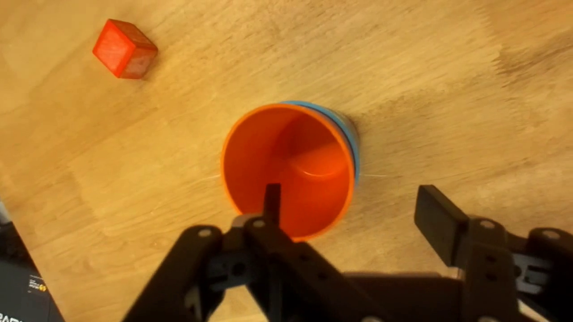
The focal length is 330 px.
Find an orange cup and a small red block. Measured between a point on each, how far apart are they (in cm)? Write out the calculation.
Orange cup: pixel (285, 149), depth ≈ 26.1 cm
Small red block: pixel (124, 49), depth ≈ 28.3 cm
Difference across the image ≈ 16.4 cm
Depth difference = 28.3 − 26.1 = 2.2 cm
Straight-line distance = √(difference across the image² + depth difference²) = √(16.4² + 2.2²) = 16.5 cm
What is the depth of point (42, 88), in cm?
36.4
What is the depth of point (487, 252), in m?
0.097
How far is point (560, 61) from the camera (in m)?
0.211
